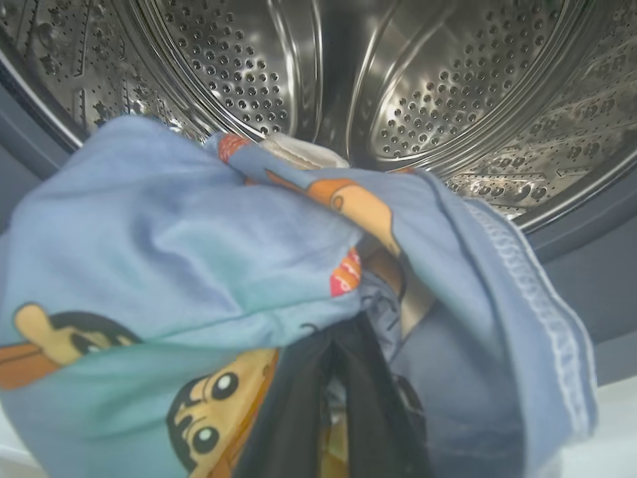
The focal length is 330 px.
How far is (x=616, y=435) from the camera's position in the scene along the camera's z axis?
0.125 m

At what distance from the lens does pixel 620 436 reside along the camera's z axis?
0.409 ft

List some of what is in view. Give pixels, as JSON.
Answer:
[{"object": "light-blue printed garment", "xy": [184, 252]}, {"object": "steel drum", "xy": [328, 80]}]

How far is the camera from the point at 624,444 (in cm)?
12.5

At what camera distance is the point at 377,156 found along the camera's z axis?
0.409 metres
